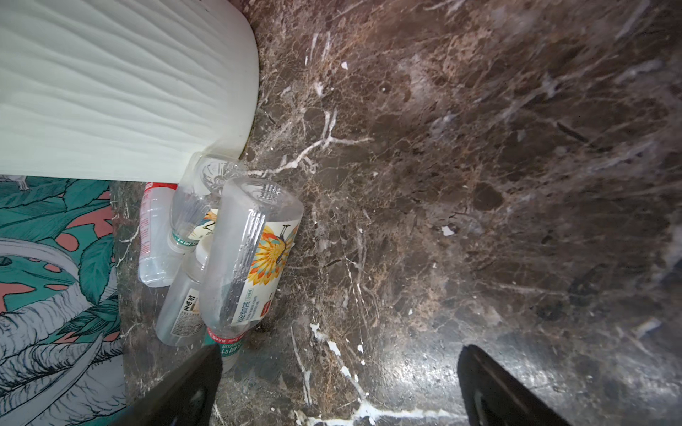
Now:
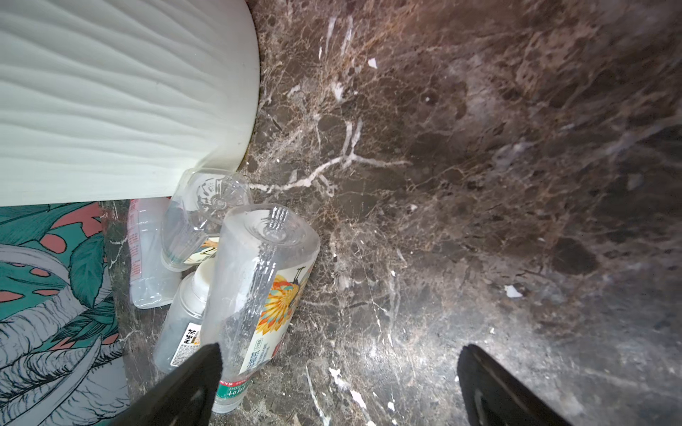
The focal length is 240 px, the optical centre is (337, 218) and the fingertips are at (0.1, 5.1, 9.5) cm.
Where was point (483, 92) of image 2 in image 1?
[422, 80]
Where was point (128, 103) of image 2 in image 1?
[154, 94]
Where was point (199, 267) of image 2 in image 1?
[201, 241]
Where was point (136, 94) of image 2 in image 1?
[161, 87]
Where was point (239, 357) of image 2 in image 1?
[232, 305]
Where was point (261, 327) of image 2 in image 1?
[252, 277]
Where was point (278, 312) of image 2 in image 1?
[267, 264]
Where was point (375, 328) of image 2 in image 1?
[347, 280]
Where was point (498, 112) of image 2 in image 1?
[432, 94]
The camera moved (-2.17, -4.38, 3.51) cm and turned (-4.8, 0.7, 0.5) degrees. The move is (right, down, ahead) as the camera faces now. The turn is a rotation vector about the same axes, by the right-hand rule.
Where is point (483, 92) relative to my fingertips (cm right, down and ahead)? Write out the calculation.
Match in image 1: (422, 80)
Lens distortion: small
Corrected for the turn = (422, 80) rotated by (4.8, -0.7, -0.5) degrees = (422, 52)
Shift in x = 422 - 483 = -61 px
Pixels from centre = 422 - 337 = 85 px
Depth = (focal length * move right - pixels from centre * move ahead) / shift = (240 * (-2.17) - 85 * 3.51) / (-61) = (-520.8 - 298.35) / (-61) = -819.15 / (-61) = 13.4 cm
Right of the camera ≈ 8.2 cm
Down from the camera ≈ -6.6 cm
Offset = (right, down, depth) - fingertips = (8.2, -6.6, 13.4) - (0.1, 5.1, 9.5) = (8.1, -11.7, 3.9) cm
If I closed now, would that point be between the fingertips? no
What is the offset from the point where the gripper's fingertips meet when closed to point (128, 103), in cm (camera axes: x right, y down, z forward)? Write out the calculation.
Match in image 1: (154, 94)
Lens distortion: small
Corrected for the turn = (154, 94) rotated by (4.8, -0.7, -0.5) degrees = (139, 68)
Shift in y = 68 - 103 = -35 px
Pixels from centre = 68 - 218 = -150 px
Depth = (focal length * move down - pixels from centre * move ahead) / shift = (240 * (-4.38) - (-150) * 3.51) / (-35) = (-1051.2 - (-526.5)) / (-35) = -524.7 / (-35) = 15.0 cm
Right of the camera ≈ -13.1 cm
Down from the camera ≈ -6.8 cm
Offset = (right, down, depth) - fingertips = (-13.1, -6.8, 15.0) - (0.1, 5.1, 9.5) = (-13.2, -11.9, 5.5) cm
If I closed now, would that point be between the fingertips? no
